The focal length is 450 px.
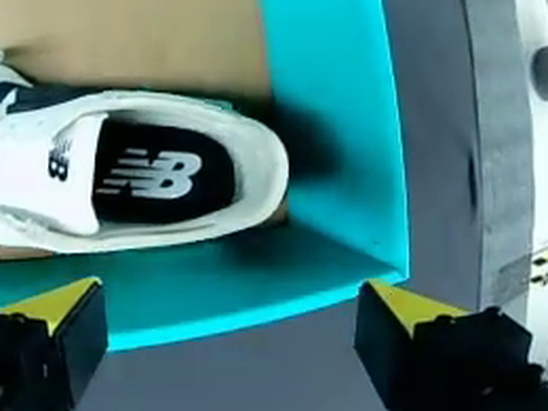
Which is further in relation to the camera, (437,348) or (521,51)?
(521,51)

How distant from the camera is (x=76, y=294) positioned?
9.8 cm

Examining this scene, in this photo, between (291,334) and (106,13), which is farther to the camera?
(291,334)

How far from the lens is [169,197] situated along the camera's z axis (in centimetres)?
24.8

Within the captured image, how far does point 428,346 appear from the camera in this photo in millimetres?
86

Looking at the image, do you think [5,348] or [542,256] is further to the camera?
[542,256]

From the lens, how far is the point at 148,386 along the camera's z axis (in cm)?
31.6

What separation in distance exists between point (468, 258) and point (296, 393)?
20.8 centimetres

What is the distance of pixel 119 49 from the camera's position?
268mm

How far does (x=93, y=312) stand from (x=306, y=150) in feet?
0.667

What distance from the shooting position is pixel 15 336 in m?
0.070

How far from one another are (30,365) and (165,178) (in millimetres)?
186

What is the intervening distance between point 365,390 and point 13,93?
0.375 meters

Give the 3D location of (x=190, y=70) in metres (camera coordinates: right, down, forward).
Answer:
(-0.056, -0.091, 0.287)

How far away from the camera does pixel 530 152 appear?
431 millimetres

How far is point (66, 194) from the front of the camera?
0.167m

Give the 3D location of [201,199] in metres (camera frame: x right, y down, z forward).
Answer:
(-0.042, -0.003, 0.256)

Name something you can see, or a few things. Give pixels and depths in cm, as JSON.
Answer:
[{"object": "white shoe", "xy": [38, 161], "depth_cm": 16.9}]
